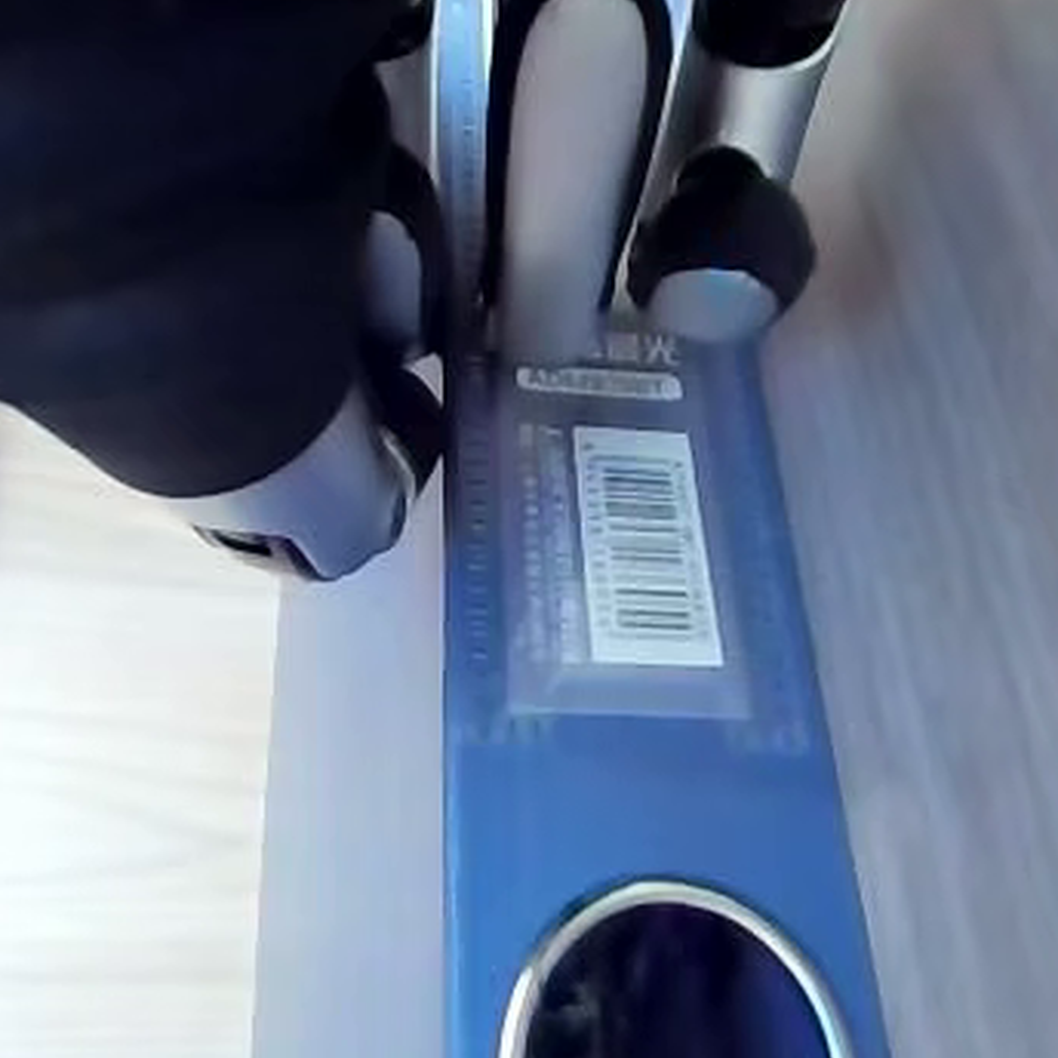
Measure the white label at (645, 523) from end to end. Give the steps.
True size ≈ 2.9 cm
Opposite edges: (638, 433), (657, 663)
Apparent size = √((657 - 638)² + (663 - 433)²) = 231 px
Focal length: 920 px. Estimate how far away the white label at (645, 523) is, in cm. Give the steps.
Depth = focal length × true size / apparent size = 920 × 2.9 / 231 = 11.5 cm
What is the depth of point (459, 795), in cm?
10.5
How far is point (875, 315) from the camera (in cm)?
10.6
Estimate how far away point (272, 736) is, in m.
0.294
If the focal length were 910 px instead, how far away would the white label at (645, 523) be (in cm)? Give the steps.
Depth = focal length × true size / apparent size = 910 × 2.9 / 231 = 11.4 cm
